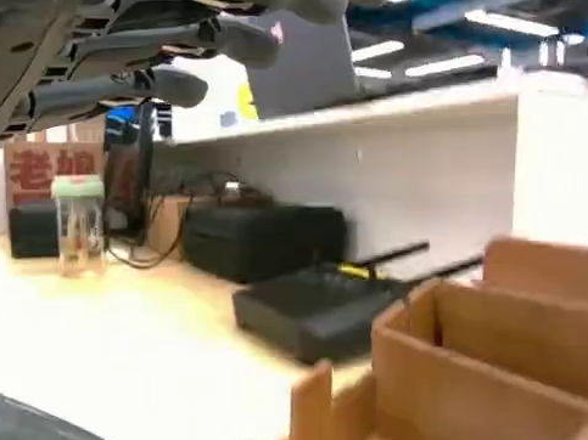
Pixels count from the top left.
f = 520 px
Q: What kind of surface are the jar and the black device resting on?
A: A light wood-coloured tabletop
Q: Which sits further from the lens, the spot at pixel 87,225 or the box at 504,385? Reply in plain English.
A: The spot at pixel 87,225 is the more distant one.
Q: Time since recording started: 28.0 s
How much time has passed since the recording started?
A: 28.0 seconds have passed since the recording started.
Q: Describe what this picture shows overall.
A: A cluttered desk holds a clear jar with a pale green lid, a dark bulky case, a flat black device with antenna-like rods, and some cables. An open brown box is in the lower right corner, and dark robotic fingers reach in at the upper left. Behind the desk is a white partition, with bright ceiling lights above it.
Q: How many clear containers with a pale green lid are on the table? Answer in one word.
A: One
